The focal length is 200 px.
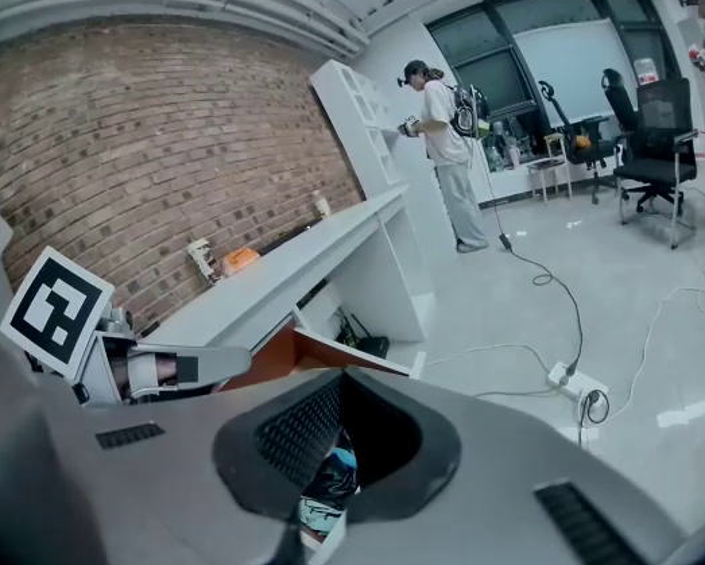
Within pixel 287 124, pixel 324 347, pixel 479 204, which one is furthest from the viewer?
pixel 479 204

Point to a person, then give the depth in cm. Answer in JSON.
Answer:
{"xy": [446, 144], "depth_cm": 120.3}

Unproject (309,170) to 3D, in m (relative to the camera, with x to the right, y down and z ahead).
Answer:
(-0.290, -0.758, 1.246)

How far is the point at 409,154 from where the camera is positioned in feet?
6.61

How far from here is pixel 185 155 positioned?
0.65m

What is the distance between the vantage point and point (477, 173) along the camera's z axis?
201.8 centimetres

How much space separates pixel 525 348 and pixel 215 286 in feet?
4.23

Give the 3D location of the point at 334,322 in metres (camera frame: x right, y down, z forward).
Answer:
(-0.099, 0.233, 1.157)

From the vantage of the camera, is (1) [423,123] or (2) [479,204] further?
(2) [479,204]

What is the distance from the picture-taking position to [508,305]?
922 mm

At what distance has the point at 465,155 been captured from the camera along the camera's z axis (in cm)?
122.2

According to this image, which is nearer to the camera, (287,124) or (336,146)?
(287,124)

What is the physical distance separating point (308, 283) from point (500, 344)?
851mm

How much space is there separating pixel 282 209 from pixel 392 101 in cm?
210.0

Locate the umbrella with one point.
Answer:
[324,495]

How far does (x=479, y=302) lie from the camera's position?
1.04m

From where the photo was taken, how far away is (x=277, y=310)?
391 mm

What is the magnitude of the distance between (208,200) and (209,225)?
12.1cm

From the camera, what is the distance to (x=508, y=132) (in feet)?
5.89
